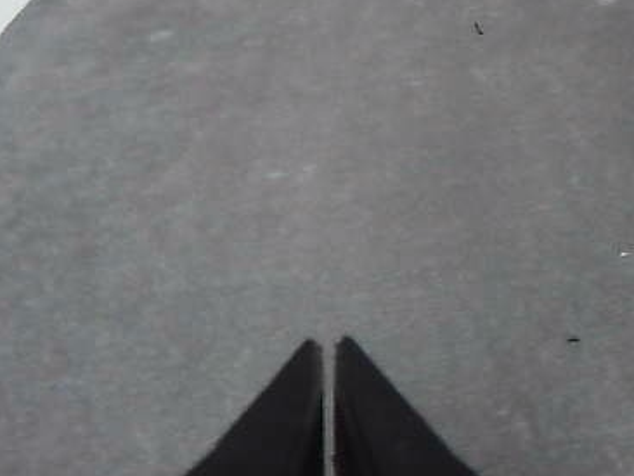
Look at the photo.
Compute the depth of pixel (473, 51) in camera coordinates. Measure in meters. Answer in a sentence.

It's about 0.439 meters away.

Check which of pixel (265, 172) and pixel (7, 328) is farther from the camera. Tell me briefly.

Pixel (265, 172), I'd say.

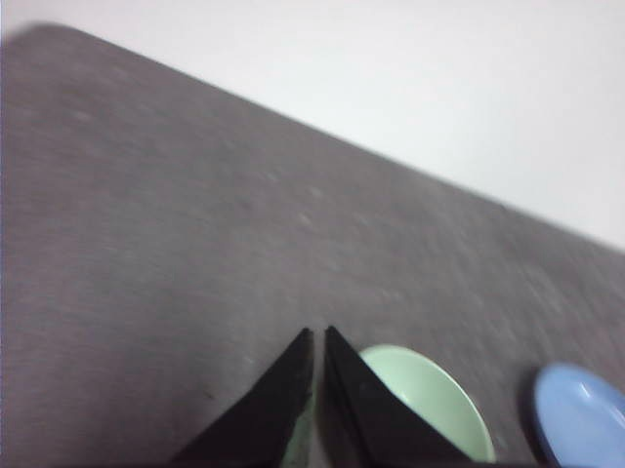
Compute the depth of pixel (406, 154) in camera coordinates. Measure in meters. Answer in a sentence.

It's about 0.820 meters away.

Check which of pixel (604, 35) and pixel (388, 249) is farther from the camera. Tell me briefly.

Pixel (604, 35), I'd say.

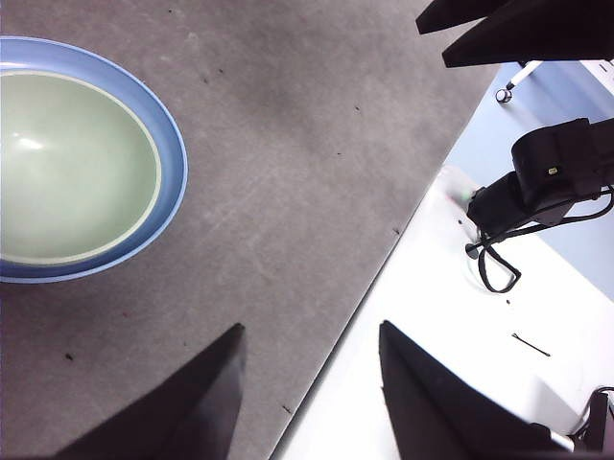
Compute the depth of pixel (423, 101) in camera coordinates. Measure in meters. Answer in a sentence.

It's about 0.595 meters away.

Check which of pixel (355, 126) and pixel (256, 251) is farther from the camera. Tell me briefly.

Pixel (355, 126), I'd say.

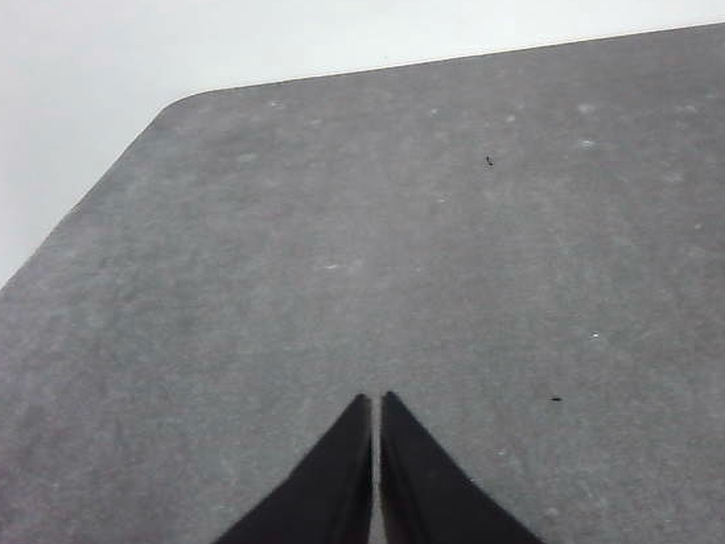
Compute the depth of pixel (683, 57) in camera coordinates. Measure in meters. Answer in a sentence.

It's about 0.591 meters away.

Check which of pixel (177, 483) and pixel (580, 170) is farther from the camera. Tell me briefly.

Pixel (580, 170), I'd say.

